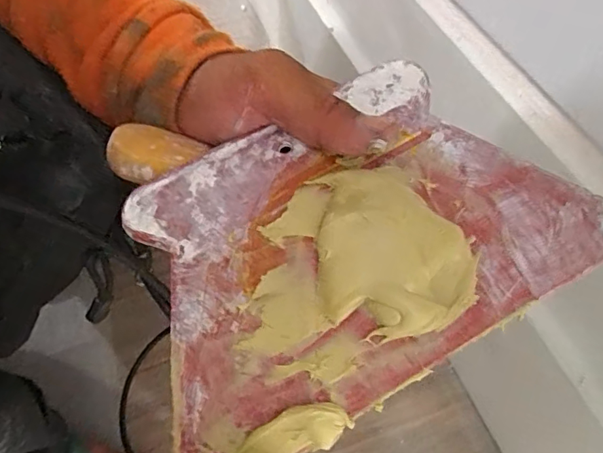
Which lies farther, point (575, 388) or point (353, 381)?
point (575, 388)

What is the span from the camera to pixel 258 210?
191mm

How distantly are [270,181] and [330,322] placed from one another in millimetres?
63

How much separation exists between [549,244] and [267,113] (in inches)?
4.53

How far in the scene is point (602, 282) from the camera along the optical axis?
0.232 meters

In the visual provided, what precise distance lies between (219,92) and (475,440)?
376mm

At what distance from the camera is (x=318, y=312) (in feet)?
0.547

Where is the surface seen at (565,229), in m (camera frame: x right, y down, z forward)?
(0.093, 0.001, 0.167)

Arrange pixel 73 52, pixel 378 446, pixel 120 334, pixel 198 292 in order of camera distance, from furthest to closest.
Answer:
pixel 120 334, pixel 378 446, pixel 73 52, pixel 198 292

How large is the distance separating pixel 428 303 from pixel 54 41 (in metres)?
0.221

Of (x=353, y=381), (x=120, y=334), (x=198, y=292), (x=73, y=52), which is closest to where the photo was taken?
(x=353, y=381)

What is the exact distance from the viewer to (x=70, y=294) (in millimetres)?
561

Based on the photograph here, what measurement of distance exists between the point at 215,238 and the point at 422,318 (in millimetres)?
81

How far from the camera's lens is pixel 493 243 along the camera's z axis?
0.552 ft

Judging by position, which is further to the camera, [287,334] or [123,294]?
[123,294]

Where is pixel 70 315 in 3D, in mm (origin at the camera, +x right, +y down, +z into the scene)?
(-249, 97, 549)

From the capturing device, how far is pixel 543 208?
171 millimetres

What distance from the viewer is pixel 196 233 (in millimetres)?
189

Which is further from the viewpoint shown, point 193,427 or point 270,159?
point 270,159

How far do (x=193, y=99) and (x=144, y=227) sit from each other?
5.7cm

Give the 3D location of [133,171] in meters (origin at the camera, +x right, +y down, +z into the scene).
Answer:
(-0.068, -0.022, 0.210)

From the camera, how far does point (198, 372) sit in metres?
0.165

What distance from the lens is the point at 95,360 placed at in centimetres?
51.4
